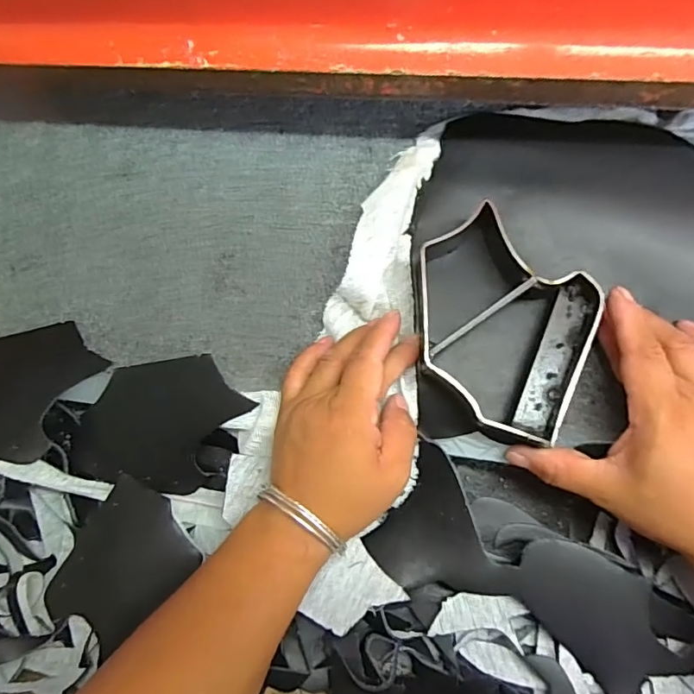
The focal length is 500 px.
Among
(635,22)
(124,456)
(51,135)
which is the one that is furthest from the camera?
(51,135)

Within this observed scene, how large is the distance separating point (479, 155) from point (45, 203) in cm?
33.0

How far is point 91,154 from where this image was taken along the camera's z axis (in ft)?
1.26

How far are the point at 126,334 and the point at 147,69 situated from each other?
0.18 meters

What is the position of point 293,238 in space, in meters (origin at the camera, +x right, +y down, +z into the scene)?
(-0.041, -0.079, 0.369)

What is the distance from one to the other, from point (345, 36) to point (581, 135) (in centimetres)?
17.7

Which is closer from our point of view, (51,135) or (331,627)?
(331,627)

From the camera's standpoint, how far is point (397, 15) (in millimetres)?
301

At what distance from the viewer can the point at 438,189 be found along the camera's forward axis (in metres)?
0.37

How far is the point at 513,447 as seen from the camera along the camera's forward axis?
325 mm

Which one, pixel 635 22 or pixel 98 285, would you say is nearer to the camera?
pixel 635 22

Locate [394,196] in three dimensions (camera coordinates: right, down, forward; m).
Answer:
(0.030, -0.101, 0.351)

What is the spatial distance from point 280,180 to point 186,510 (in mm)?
252

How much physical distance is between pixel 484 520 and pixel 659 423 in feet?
0.43

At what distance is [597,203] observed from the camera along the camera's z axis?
0.36 meters

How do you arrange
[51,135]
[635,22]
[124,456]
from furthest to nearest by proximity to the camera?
1. [51,135]
2. [124,456]
3. [635,22]

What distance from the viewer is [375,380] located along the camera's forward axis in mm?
297

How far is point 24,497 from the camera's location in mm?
352

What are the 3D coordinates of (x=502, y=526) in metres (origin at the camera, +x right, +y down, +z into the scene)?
(0.107, 0.126, 0.354)

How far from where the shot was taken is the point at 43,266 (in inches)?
14.64

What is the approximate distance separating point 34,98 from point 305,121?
0.20m

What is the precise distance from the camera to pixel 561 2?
28.6cm

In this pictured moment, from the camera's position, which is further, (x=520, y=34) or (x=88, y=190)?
(x=88, y=190)
